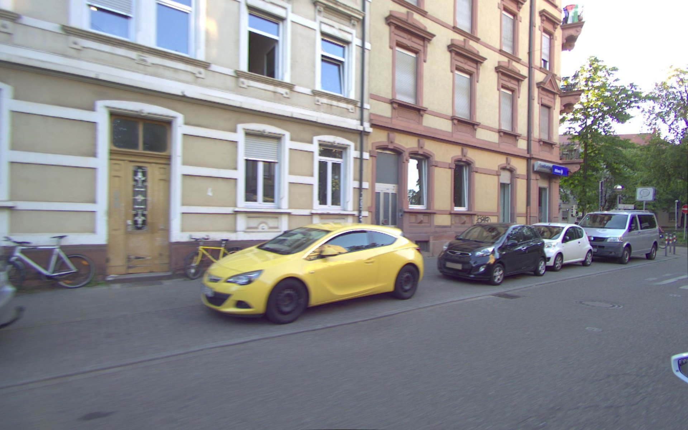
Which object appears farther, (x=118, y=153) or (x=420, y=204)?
(x=420, y=204)

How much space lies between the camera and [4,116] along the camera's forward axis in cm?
686

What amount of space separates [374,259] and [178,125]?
5863mm

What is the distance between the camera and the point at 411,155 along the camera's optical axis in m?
15.2

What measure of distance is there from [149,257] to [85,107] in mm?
3449

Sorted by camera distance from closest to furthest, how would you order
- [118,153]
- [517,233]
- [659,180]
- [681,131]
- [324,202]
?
[118,153] → [517,233] → [324,202] → [681,131] → [659,180]

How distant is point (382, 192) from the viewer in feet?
42.7

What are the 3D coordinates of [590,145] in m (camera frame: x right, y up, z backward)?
(16.01, 4.55, -23.13)

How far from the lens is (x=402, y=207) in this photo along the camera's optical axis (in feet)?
42.9

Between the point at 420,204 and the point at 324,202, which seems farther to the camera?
the point at 420,204

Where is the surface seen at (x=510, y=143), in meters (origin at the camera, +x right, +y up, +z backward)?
(8.00, 3.50, -17.22)

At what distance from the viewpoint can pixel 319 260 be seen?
575 cm

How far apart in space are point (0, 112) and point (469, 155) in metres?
14.8

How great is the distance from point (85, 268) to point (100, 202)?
4.53 ft

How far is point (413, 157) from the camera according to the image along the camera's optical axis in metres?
15.6

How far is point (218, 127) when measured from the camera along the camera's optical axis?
9.23 meters

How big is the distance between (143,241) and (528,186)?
1719 cm

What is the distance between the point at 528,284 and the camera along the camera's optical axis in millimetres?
8477

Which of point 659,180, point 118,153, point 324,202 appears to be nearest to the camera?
point 118,153

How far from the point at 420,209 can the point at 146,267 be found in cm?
939

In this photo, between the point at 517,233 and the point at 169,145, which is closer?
the point at 169,145

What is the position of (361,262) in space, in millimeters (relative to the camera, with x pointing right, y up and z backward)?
(259, -760, -6283)

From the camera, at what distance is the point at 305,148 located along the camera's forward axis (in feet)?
35.1
